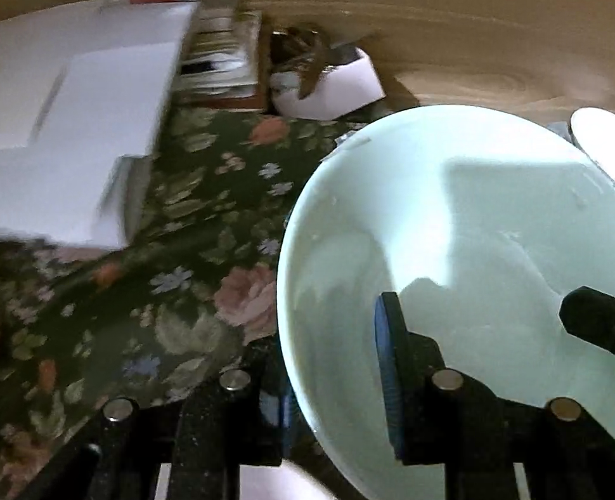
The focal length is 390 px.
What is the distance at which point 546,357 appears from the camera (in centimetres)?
13.0

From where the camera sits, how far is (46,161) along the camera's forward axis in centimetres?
13.9

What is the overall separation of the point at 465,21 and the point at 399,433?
0.318 meters

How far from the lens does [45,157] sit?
140 millimetres

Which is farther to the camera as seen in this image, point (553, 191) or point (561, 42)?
point (561, 42)

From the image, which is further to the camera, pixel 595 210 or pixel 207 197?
pixel 207 197

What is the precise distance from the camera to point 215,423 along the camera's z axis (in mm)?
69

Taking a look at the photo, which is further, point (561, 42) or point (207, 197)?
point (561, 42)

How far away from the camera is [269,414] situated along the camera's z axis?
7.8 cm

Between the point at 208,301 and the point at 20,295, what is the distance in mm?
150

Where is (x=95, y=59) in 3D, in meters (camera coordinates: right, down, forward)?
(-0.112, -0.093, 0.160)

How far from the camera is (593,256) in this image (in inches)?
5.09

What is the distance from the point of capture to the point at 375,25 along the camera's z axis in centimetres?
27.0

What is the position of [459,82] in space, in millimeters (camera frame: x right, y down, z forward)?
(140, -154, 318)

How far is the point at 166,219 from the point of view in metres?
0.225

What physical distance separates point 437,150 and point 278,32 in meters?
0.204

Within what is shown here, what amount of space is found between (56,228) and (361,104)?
8.10 inches
